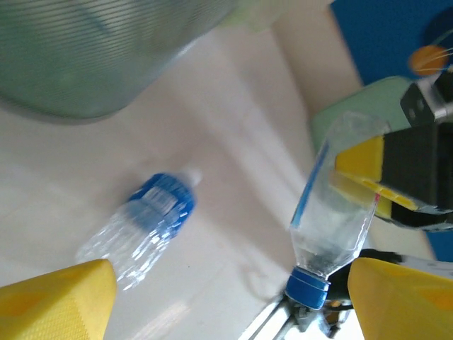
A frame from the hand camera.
Can you tell me the distance from the gripper's fingers to the loose bottle seen at x=145, y=227? Use centimeters. Round it. Use a full sentence.
The loose bottle seen at x=145, y=227 lies roughly 20 centimeters from the fingertips.
